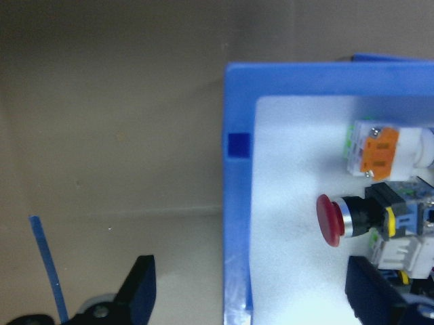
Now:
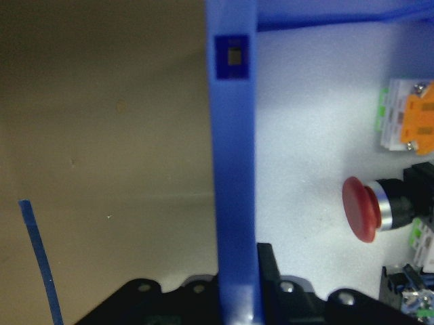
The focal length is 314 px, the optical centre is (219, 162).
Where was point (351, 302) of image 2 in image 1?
on the gripper
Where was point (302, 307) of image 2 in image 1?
on the gripper
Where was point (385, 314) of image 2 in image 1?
on the gripper
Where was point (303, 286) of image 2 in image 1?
on the gripper
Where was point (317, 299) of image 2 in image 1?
on the gripper
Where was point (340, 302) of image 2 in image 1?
on the gripper
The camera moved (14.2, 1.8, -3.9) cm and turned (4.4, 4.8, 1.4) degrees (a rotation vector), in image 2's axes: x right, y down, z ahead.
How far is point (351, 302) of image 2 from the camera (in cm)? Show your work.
Match in image 1: it moves with the camera, so can't triangulate
Estimated depth ≈ 10.2 cm
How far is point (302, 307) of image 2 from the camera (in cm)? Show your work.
Match in image 1: it moves with the camera, so can't triangulate
Estimated depth ≈ 10.1 cm
